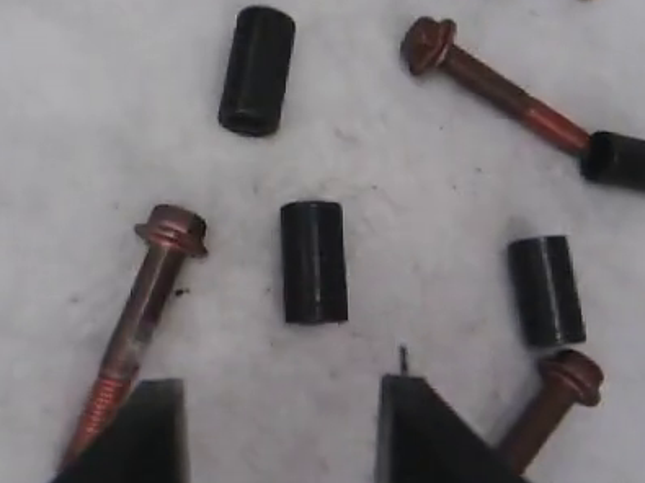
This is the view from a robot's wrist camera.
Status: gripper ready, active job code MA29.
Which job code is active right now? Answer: The active job code is MA29.
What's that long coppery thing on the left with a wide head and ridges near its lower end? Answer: It's a bolt with a flanged head and a threaded end.
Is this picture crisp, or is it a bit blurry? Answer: It's a bit soft and blurry, especially the dark shapes at the bottom edge.
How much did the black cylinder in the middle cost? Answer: Can't tell from the photo.
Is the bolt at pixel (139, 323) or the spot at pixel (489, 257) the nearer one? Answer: the bolt at pixel (139, 323)
